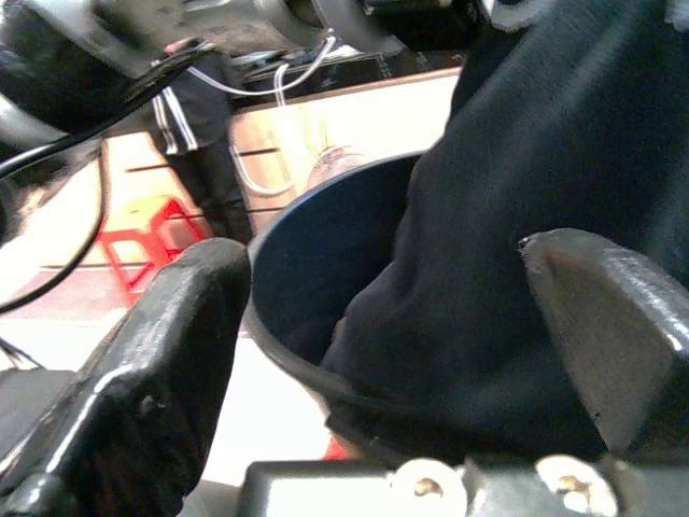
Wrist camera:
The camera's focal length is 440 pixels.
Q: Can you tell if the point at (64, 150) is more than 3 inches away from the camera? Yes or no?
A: yes
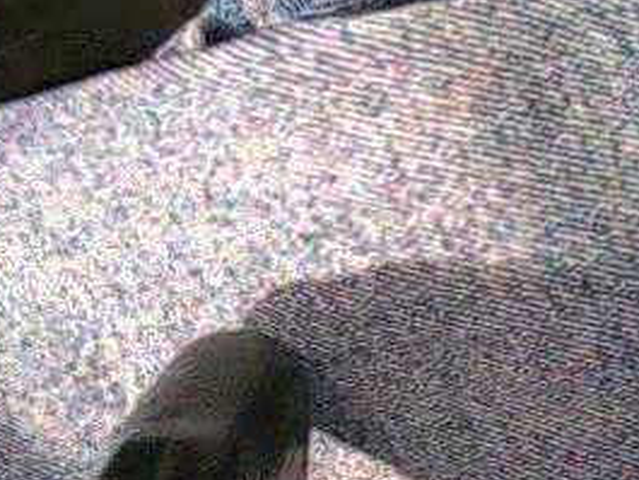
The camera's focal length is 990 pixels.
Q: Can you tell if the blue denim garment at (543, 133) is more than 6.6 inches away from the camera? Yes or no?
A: no
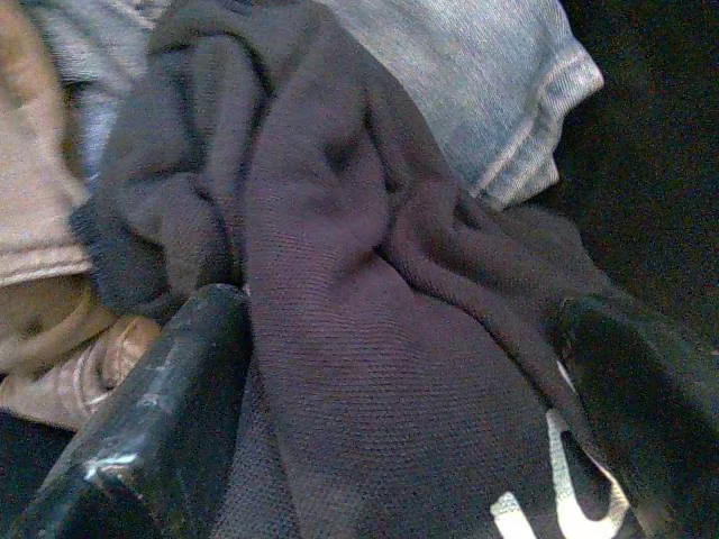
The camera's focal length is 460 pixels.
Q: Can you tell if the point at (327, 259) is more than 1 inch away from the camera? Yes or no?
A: yes
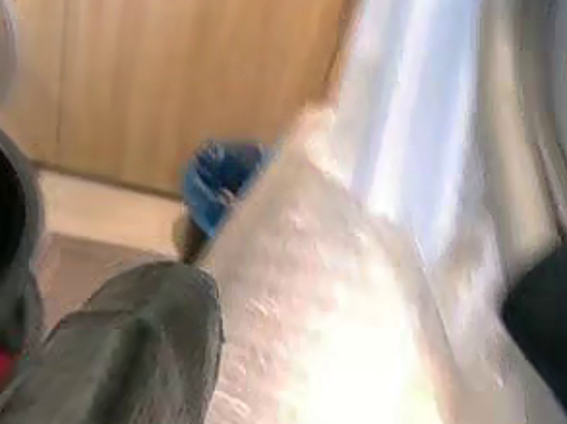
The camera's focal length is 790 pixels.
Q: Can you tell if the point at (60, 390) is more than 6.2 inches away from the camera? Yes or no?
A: no
